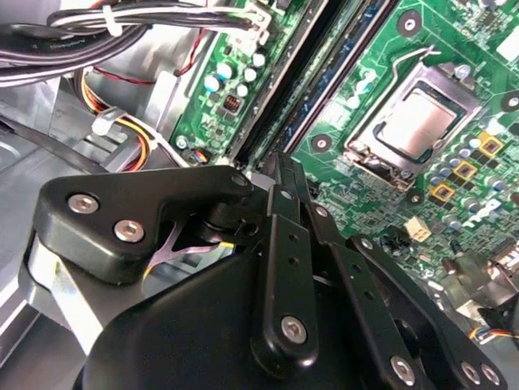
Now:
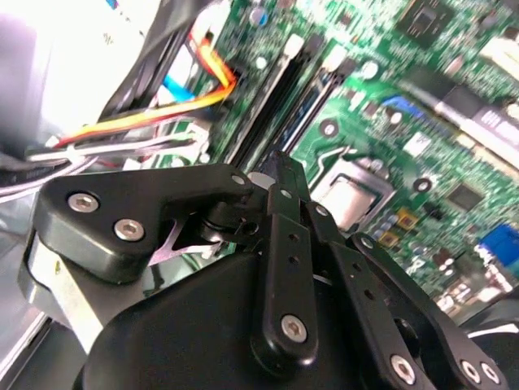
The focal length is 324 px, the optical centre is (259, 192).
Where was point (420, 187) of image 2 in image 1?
[509, 104]
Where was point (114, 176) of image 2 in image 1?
on the gripper
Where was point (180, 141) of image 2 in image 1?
[238, 18]
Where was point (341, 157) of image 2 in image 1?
[421, 61]
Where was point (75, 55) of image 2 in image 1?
out of view
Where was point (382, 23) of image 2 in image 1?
out of view
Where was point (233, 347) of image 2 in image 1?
on the gripper
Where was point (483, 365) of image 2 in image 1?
on the gripper
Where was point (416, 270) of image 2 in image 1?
[490, 213]
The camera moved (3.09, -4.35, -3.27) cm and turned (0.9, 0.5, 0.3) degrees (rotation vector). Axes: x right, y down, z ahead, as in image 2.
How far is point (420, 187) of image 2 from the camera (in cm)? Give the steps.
In image 1: (509, 104)
Lens distortion: small
Corrected for the turn = (509, 104) rotated by (-0.9, -0.5, -0.3) degrees = (503, 109)
Shift in x = 503 - 420 = 83 px
Pixels from centre = 503 - 259 = 244 px
Depth = (focal length · move right - pixels from centre · move ahead) / shift = (324 · 3.09 - 244 · (-3.27)) / 83 = (1001.16 - (-797.88)) / 83 = 1799.04 / 83 = 21.7 cm
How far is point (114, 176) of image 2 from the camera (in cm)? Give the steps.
In image 1: it moves with the camera, so can't triangulate
Depth by eye ≈ 8.8 cm
